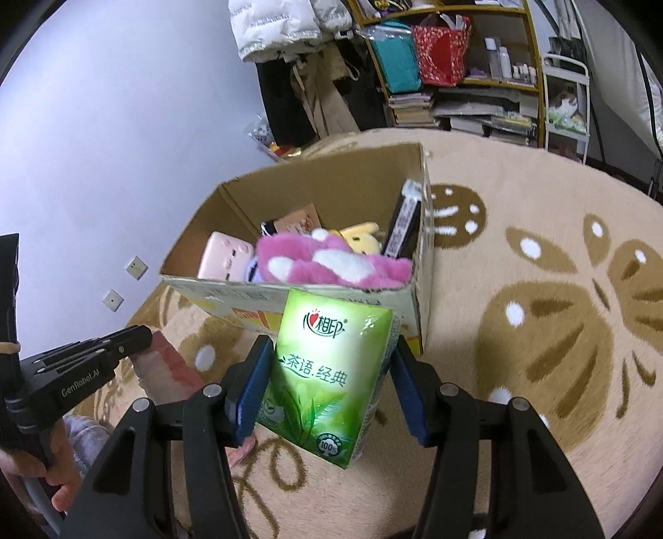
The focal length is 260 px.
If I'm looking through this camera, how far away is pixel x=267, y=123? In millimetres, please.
approximately 1069 mm
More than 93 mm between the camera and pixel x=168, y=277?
yes
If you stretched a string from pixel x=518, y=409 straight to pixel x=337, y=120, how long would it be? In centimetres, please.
approximately 125.1 cm
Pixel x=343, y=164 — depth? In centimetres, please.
approximately 22.7 cm
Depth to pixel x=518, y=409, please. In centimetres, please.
approximately 5.9 cm
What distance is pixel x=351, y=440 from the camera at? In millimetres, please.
approximately 88 mm
